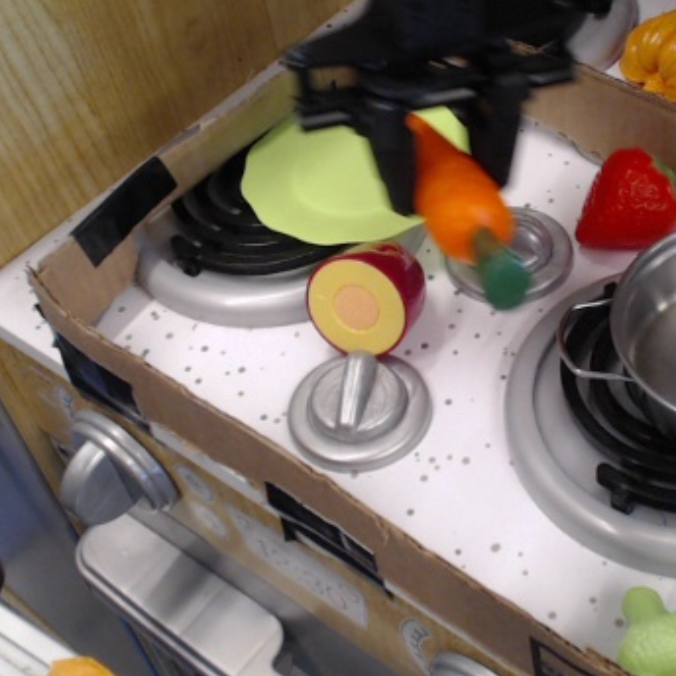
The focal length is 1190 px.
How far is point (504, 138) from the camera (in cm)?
42.0
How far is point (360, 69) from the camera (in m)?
0.402
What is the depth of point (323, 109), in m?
0.403
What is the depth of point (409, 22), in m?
0.385
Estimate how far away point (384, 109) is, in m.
0.398
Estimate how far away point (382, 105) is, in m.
0.397
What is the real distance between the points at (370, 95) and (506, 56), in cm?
4.9
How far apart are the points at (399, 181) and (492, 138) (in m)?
0.036
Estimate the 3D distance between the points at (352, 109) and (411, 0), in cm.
4.6
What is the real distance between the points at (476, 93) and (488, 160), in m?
0.026
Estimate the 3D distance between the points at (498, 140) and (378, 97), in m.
0.047
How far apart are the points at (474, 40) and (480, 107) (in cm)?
3.0
